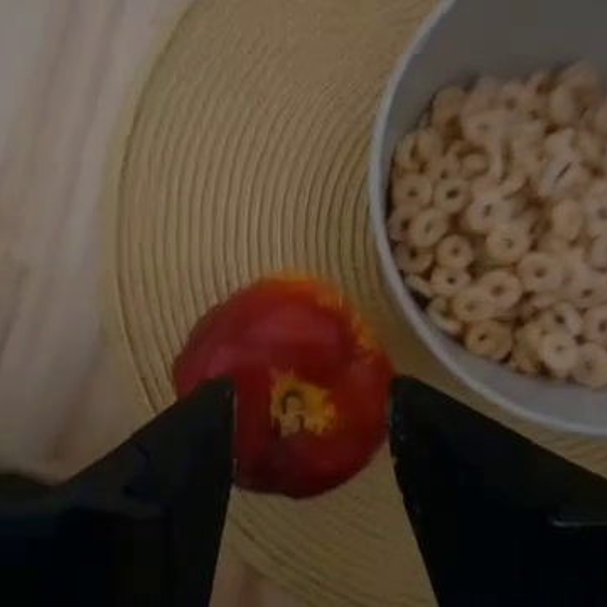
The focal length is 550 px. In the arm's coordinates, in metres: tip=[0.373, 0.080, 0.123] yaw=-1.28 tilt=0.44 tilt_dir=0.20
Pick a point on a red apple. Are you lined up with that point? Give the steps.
Red apple: pixel (285, 386)
Where the gripper would land: (301, 389)
Offset right in the picture ≈ -0.004 m
Offset up in the picture ≈ 0.000 m
Picture right, in the arm's axes = (cos(yaw), sin(yaw)) = (cos(-1.28), sin(-1.28)) = (0.287, -0.958)
Picture up, in the arm's axes = (-sin(yaw), cos(yaw)) = (0.958, 0.287)
Move = offset right · picture right + offset up · picture up = -0.004 · (0.287, -0.958) + 0.000 · (0.958, 0.287) = (-0.001, 0.004) m
New position = tip + move = (0.373, 0.080) + (-0.001, 0.004) = (0.372, 0.084) m
Length of the move = √((-0.001)² + 0.004²) = 0.004 m
Lined up (within 0.02 m)? 0.004 < 0.02, so yes
